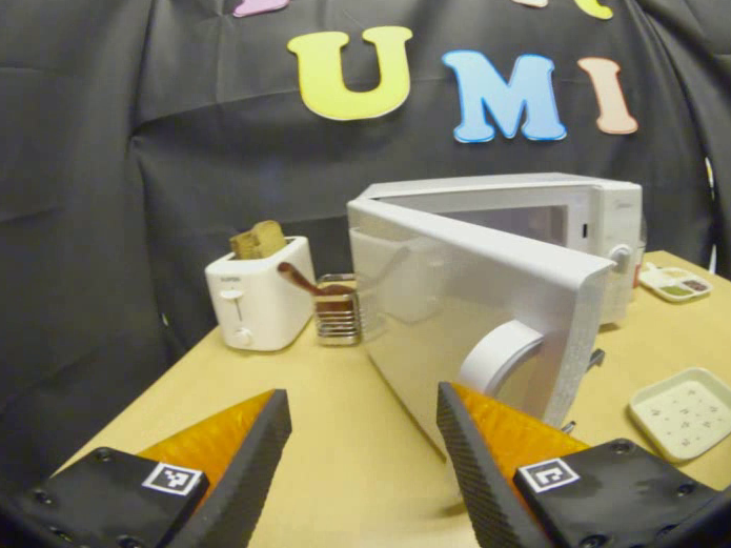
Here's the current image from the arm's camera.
[request] Please compute the straight-line distance between the point at (283, 31) and the point at (469, 156). I need it in metres. Digits only.
[reply] 0.693
[request] Estimate the camera's range to the point at (295, 232). I need it in metres. Digits only.
[reply] 0.854
[request] Give the depth of the point at (466, 39) relative to the camera. I need it in metres. Digits only.
[reply] 0.728
[request] Give me the range from the camera to the point at (551, 274). I need it in metres. Digits only.
[reply] 0.129
[request] Estimate depth: the point at (283, 31). I need it in metres. Digits only.
[reply] 0.712
[request] is the point at (611, 62) further away than 2 m from cam
[reply] No.
